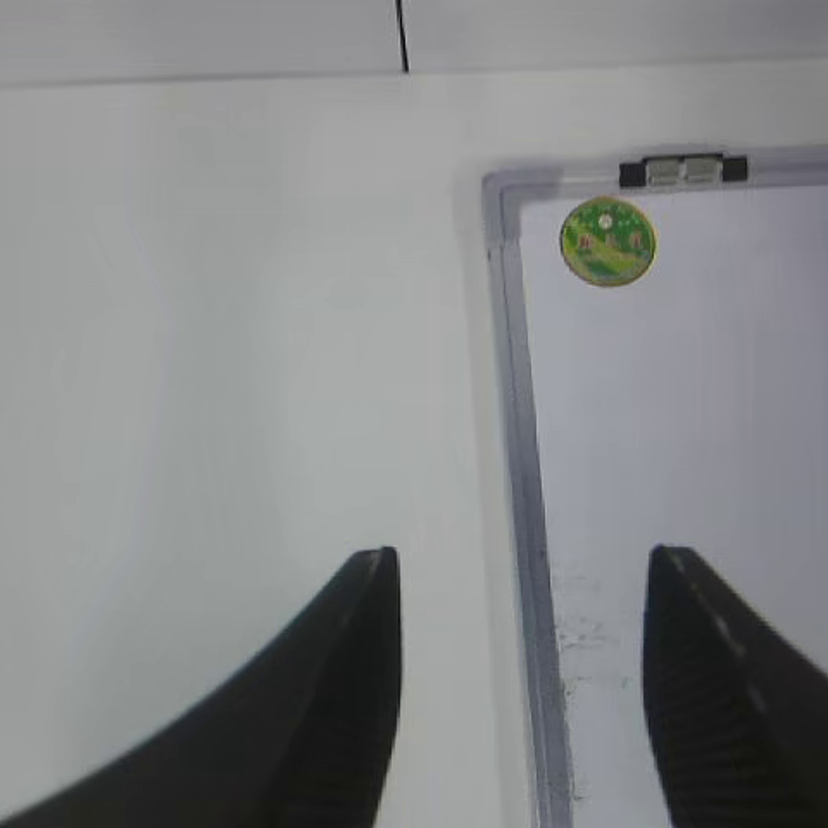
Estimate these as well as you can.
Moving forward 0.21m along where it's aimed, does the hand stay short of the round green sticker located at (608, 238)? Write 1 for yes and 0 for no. 1
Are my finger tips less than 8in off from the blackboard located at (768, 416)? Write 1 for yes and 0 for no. 0
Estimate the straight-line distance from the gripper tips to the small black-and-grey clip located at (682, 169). approx. 16.2in
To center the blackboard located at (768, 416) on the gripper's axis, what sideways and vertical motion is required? 5.3in right, 4.1in down
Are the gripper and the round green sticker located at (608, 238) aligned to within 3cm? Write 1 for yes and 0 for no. 0
